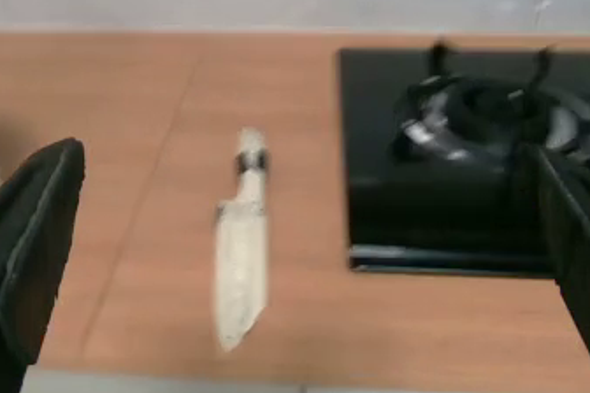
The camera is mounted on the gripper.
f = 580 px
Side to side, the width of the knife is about 0.04 meters.
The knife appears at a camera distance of 0.49 meters.
